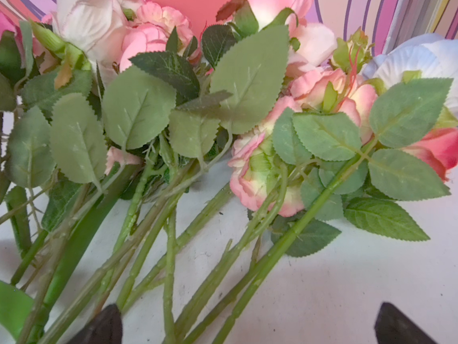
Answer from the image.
Q1. which direction should the robot hand go, and how much, to face the flowers at <208, 113> straight on
A1. Shift 1.8 centimetres left and 4.4 centimetres up.

Q2. Give the along-axis distance from the fingertip plane to the flowers at <208, 113>.
A2. 8.7 centimetres more.

